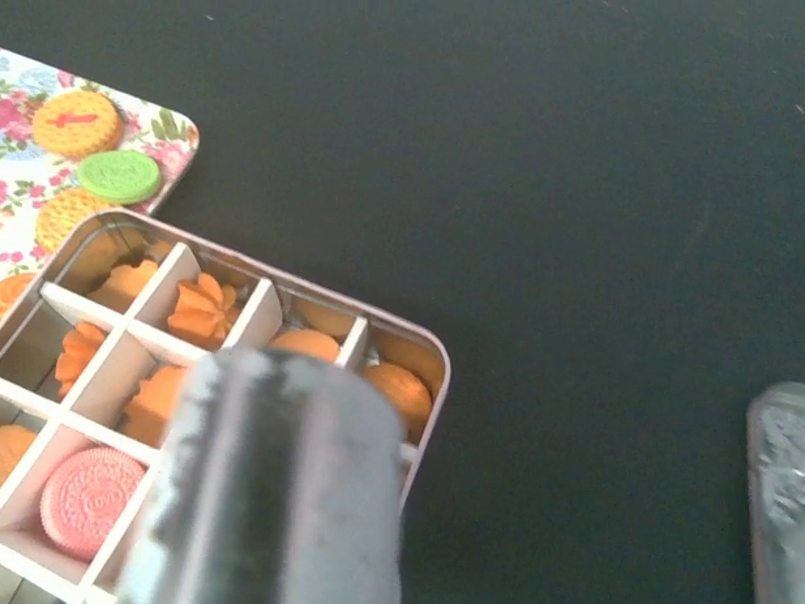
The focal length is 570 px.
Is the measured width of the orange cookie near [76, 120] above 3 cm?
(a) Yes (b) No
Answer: a
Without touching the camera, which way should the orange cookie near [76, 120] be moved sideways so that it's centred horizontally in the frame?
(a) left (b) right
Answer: b
